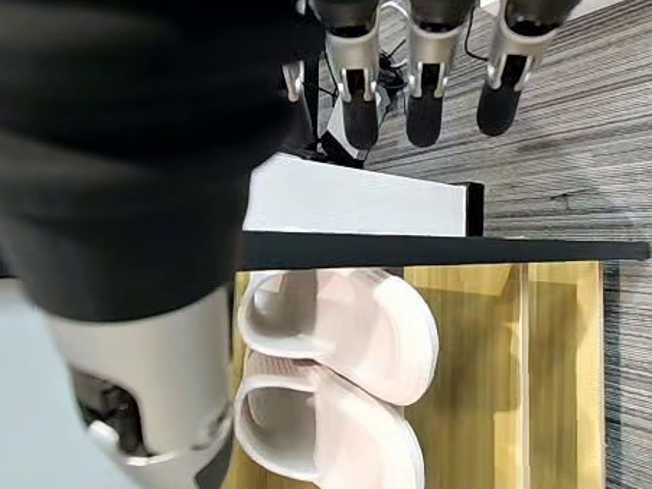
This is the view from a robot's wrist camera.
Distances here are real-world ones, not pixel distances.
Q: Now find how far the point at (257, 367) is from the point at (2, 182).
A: 384 millimetres
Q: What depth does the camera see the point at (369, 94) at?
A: 161 millimetres
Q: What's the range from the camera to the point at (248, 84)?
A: 52 millimetres
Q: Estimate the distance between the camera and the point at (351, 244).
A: 301 millimetres
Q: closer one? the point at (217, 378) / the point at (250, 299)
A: the point at (217, 378)
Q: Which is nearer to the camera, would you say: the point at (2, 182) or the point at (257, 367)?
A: the point at (2, 182)
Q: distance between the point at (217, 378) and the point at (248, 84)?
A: 43 millimetres
